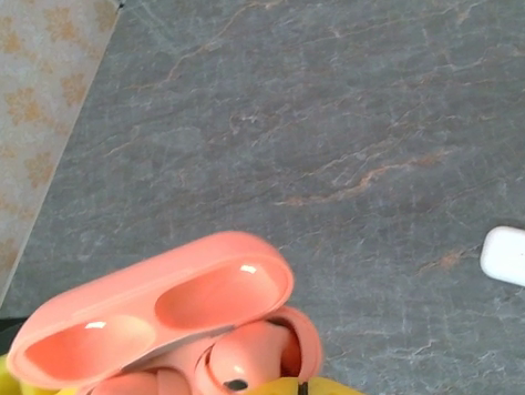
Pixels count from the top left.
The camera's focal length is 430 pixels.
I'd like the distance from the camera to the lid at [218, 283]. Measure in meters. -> About 0.094 meters
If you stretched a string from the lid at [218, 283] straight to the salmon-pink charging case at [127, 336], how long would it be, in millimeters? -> About 23 millimeters
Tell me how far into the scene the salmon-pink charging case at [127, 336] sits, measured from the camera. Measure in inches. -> About 3.7 inches
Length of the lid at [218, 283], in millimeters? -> About 59 millimeters
